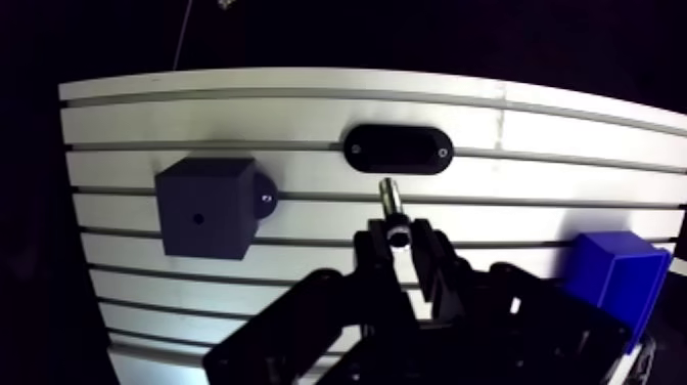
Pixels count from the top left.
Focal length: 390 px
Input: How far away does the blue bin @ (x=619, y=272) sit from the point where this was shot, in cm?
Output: Approx. 39.8 cm
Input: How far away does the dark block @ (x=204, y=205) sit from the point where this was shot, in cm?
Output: Approx. 31.4 cm
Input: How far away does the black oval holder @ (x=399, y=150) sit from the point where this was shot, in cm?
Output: Approx. 35.2 cm
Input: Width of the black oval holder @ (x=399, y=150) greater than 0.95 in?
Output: Yes
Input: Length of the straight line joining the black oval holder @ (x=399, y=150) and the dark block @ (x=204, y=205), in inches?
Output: Approx. 7.0 in
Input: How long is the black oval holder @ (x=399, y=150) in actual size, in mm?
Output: Approx. 104 mm
